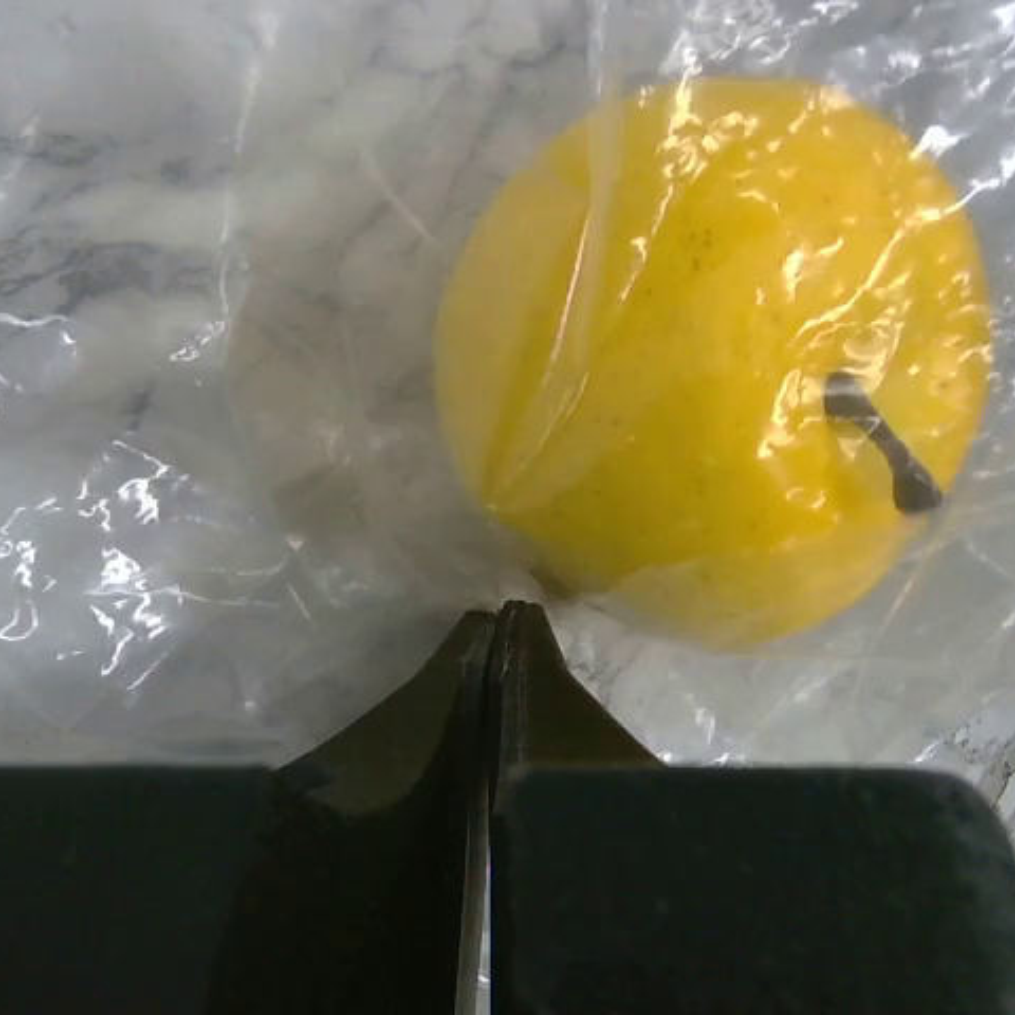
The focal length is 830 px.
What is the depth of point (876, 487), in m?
0.12
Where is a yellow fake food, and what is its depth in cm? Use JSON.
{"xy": [713, 337], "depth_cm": 11.2}
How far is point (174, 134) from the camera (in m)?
0.12
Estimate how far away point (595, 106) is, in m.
0.17
